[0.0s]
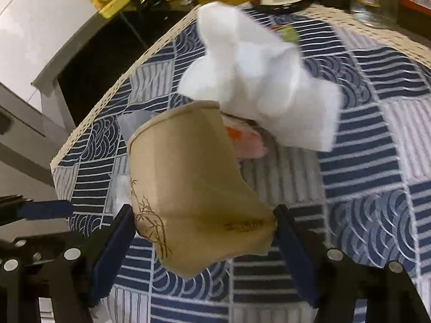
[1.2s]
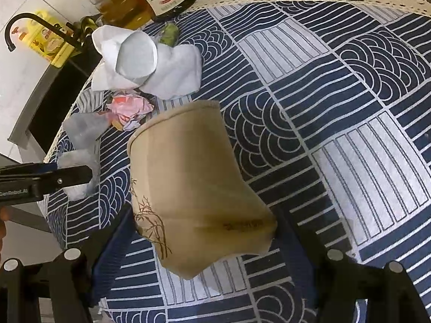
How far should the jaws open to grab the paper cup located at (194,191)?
Approximately 2.2 inches
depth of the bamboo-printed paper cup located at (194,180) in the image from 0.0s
Approximately 3.8 inches
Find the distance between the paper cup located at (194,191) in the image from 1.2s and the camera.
Approximately 3.8 inches
